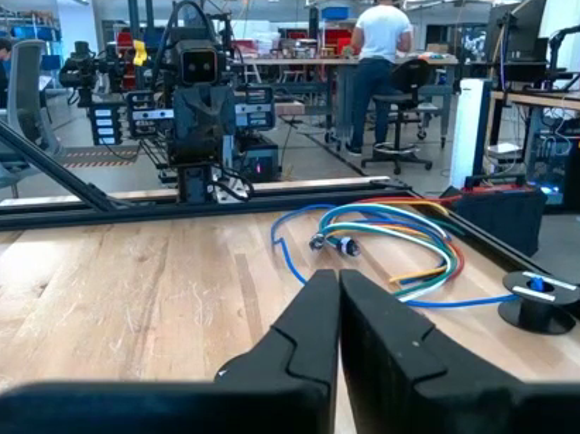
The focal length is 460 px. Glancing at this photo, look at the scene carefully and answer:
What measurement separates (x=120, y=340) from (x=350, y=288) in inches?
15.95

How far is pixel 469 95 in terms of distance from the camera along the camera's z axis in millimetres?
2636

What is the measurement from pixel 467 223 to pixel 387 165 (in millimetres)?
3345

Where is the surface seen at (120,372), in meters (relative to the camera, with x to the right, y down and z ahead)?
(-0.148, 0.136, 0.392)

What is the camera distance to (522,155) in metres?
3.45

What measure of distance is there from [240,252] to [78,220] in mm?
303

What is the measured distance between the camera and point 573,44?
3272 millimetres

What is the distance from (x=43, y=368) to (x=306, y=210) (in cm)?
47.8

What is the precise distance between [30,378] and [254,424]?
43.7 centimetres

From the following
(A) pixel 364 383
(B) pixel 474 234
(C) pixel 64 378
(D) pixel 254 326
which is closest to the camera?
(A) pixel 364 383

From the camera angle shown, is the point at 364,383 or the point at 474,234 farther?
the point at 474,234

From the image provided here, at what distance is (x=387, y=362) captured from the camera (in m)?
0.07

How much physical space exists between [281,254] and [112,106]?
291.9cm

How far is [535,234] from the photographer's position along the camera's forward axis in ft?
7.92

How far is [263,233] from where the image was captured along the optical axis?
68.9 centimetres

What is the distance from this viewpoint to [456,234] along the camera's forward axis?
663mm

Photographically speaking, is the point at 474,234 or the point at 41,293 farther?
the point at 474,234

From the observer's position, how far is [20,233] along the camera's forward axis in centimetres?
70.6

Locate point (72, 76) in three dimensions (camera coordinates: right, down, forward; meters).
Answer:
(-1.529, -0.990, 3.148)

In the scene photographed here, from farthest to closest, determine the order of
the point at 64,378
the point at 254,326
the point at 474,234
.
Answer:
the point at 474,234, the point at 254,326, the point at 64,378

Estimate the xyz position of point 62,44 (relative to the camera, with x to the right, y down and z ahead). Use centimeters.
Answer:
(-218.2, -166.3, 428.8)

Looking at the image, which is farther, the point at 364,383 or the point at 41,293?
the point at 41,293

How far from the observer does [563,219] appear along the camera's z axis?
2792mm
